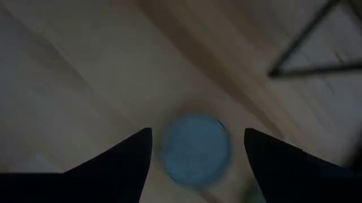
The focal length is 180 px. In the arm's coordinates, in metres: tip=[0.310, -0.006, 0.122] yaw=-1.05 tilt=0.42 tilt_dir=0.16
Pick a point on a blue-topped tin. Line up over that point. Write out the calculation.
Blue-topped tin: pixel (196, 147)
Going straight down, the gripper lands at: (174, 119)
Gap right in the image ~ 0.027 m
Gap up in the image ~ -0.036 m
Image right, in the arm's axes = (cos(yaw), sin(yaw)) = (cos(-1.05), sin(-1.05)) = (0.498, -0.867)
Image up, in the arm's axes = (-sin(yaw), cos(yaw)) = (0.867, 0.498)
Move = gap right * image right + gap up * image up = 0.027 * (0.498, -0.867) + (-0.036) * (0.867, 0.498) = (-0.018, -0.041) m
New position = tip + move = (0.310, -0.006) + (-0.018, -0.041) = (0.292, -0.047) m
Distance to move = sqrt((-0.018)**2 + (-0.041)**2) = 0.045 m
Lined up before the move (within 0.02 m)? 0.045 >= 0.02, so no
